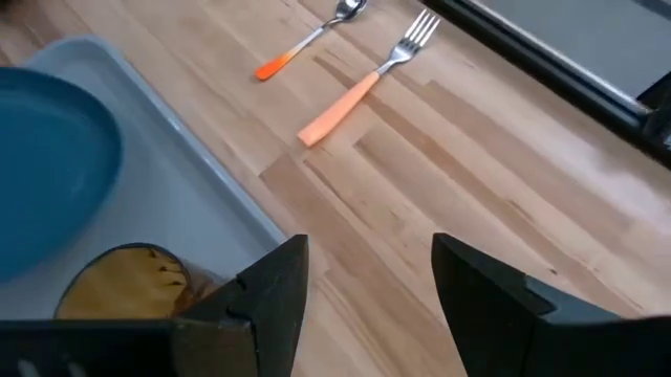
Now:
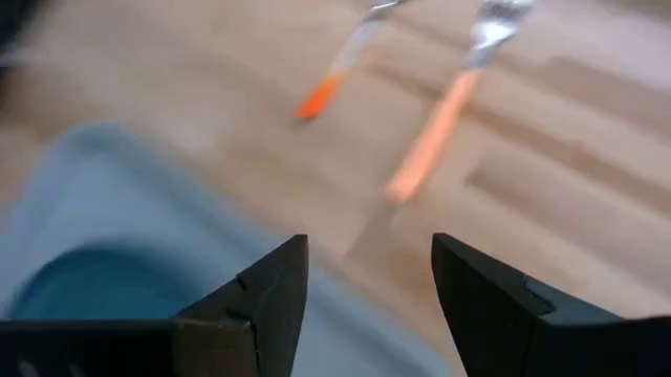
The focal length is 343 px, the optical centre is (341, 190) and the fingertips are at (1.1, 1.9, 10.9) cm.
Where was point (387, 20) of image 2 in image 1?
[333, 29]
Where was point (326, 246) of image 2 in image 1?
[247, 165]
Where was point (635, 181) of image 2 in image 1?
[458, 168]
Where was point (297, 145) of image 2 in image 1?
[249, 94]
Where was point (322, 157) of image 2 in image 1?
[263, 106]
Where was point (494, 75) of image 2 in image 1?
[391, 81]
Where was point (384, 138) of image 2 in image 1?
[309, 103]
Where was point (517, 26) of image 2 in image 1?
[412, 56]
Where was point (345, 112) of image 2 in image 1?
[289, 80]
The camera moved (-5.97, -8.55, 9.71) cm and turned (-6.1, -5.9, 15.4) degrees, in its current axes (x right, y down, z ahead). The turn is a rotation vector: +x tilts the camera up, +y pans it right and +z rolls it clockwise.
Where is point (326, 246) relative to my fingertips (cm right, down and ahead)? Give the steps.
Same point in image 1: (247, 165)
Lens distortion: small
Corrected for the turn = (247, 165) rotated by (6.1, 5.9, -15.4) degrees = (275, 150)
Shift in y = 150 - 246 = -96 px
Pixels from centre = 150 - 190 = -40 px
Depth = (focal length * move down - pixels from centre * move ahead) / shift = (343 * (-8.55) - (-40) * 9.71) / (-96) = (-2932.65 - (-388.4)) / (-96) = -2544.25 / (-96) = 26.5 cm
Right of the camera = (x - centre x) * depth / focal length = (326 - 341) * 26.5 / 343 = -1.2 cm
Down from the camera = (y - centre y) * depth / focal length = (246 - 190) * 26.5 / 343 = 4.3 cm
From the fingertips = (right, down, depth) - fingertips = (-1.2, 4.3, 26.5) - (1.1, 1.9, 10.9) = (-2.3, 2.4, 15.6) cm
Is that point where the fingertips would close? no
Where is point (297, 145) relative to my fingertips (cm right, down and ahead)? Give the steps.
Same point in image 1: (249, 94)
Lens distortion: small
Corrected for the turn = (249, 94) rotated by (6.1, 5.9, -15.4) degrees = (256, 81)
Shift in y = 81 - 145 = -64 px
Pixels from centre = 81 - 190 = -109 px
Depth = (focal length * move down - pixels from centre * move ahead) / shift = (343 * (-8.55) - (-109) * 9.71) / (-64) = (-2932.65 - (-1058.39)) / (-64) = -1874.26 / (-64) = 29.3 cm
Right of the camera = (x - centre x) * depth / focal length = (297 - 341) * 29.3 / 343 = -3.8 cm
Down from the camera = (y - centre y) * depth / focal length = (145 - 190) * 29.3 / 343 = -3.8 cm
From the fingertips = (right, down, depth) - fingertips = (-3.8, -3.8, 29.3) - (1.1, 1.9, 10.9) = (-4.9, -5.7, 18.4) cm
Is that point where the fingertips would close? no
